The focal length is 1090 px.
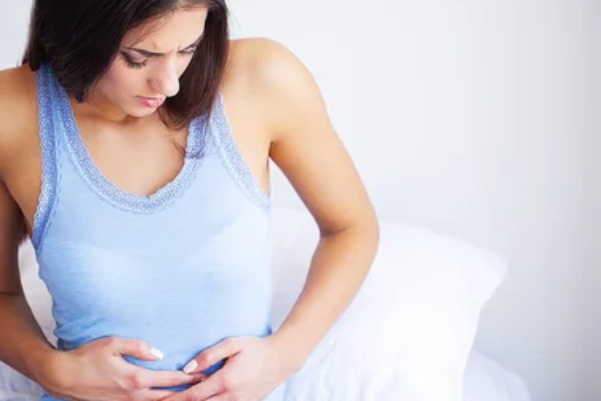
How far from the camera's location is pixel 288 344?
1.48 meters

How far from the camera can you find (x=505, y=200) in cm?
207

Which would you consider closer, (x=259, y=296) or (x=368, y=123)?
(x=259, y=296)

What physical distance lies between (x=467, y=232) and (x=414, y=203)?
115mm

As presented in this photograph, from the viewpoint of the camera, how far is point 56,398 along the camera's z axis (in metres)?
1.47

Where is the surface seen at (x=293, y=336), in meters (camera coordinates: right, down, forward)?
(-0.01, 0.19, 1.49)

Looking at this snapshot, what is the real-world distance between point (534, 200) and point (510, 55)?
0.91 feet

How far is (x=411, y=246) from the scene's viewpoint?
182cm

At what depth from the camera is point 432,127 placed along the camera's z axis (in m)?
2.07

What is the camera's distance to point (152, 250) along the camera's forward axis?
1.43 m

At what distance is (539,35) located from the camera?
1.97m

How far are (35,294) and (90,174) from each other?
0.43 metres

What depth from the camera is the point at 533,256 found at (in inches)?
81.7

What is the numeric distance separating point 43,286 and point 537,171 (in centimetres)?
92

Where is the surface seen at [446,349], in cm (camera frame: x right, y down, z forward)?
(22, 22, 165)

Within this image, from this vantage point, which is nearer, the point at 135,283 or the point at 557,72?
the point at 135,283

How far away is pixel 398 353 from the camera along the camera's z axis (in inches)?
63.7

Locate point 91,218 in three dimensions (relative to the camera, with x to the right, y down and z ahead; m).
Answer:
(-0.27, 0.02, 1.42)

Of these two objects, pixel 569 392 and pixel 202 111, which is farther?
pixel 569 392

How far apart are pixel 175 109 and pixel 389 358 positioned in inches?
19.2

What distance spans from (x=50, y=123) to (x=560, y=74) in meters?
0.97
